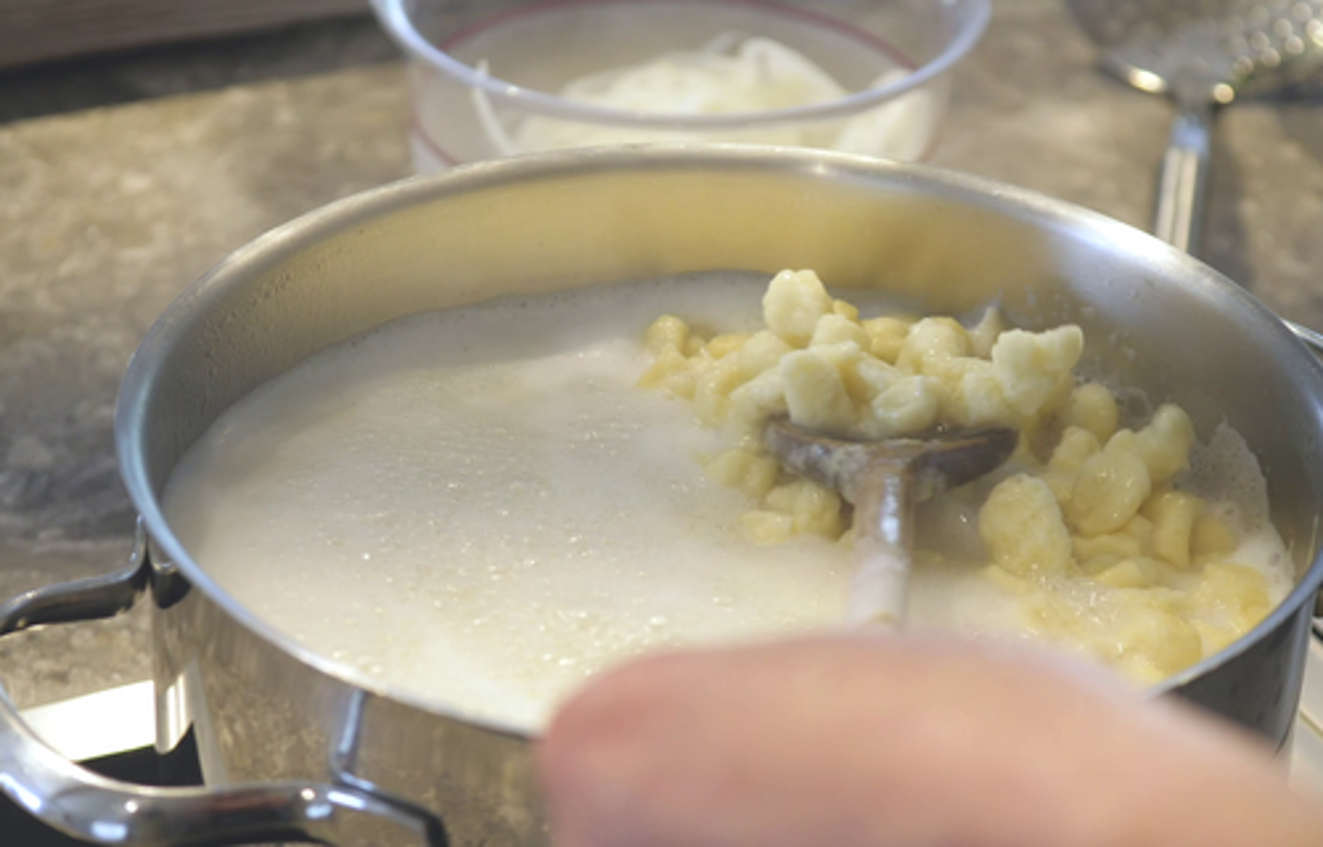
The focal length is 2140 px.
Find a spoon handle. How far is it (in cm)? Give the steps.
Location: (1184, 178)
Edges: (1176, 244), (1194, 104)
Span in the image = sqrt((1194 - 1176)**2 + (244 - 104)**2) = 141 px
Actual span ~ 4.0 cm
Distance = focal length * actual span / span in the image = 2140 * 4.0 / 141 = 60.7 cm
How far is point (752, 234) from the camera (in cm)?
44.8
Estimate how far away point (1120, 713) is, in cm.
24.0
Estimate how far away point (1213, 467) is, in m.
0.42
